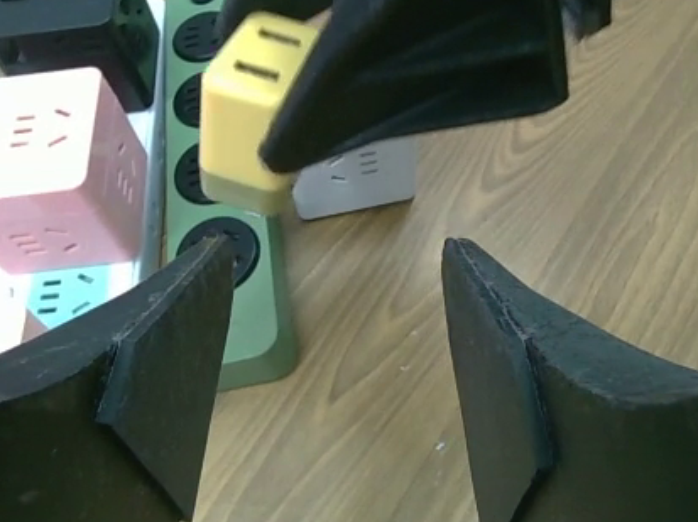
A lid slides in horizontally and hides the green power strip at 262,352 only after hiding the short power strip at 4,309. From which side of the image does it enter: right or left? left
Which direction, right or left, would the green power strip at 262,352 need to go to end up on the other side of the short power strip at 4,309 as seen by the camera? left
